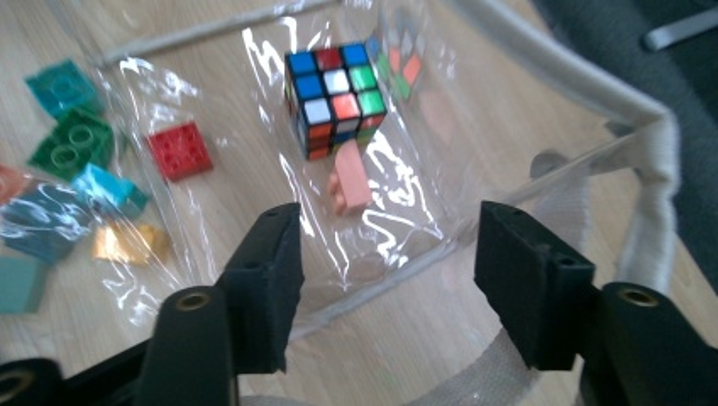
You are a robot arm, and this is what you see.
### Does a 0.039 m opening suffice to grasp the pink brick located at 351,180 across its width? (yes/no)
yes

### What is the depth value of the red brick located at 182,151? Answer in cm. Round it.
25 cm

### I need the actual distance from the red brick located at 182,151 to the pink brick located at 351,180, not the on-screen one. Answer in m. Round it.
0.12 m

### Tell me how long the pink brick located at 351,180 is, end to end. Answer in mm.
45 mm

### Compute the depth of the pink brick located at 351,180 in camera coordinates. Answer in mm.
256 mm

